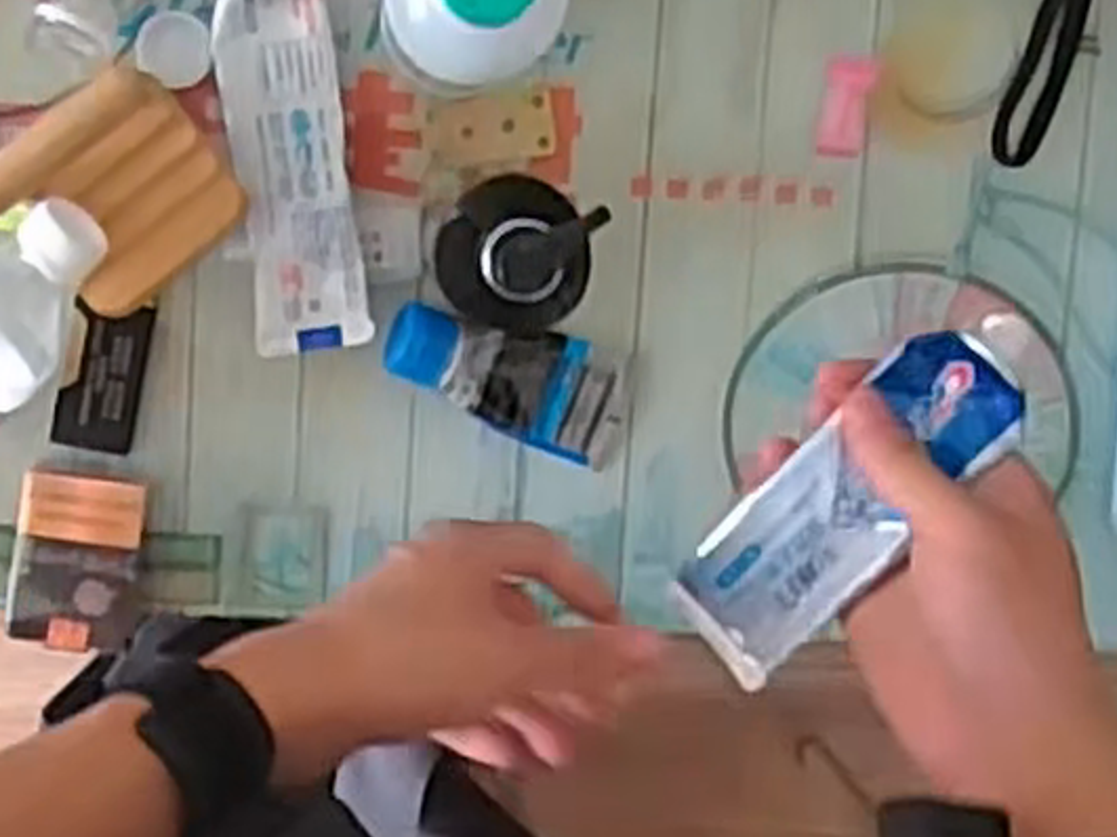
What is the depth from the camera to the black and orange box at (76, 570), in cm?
70.1
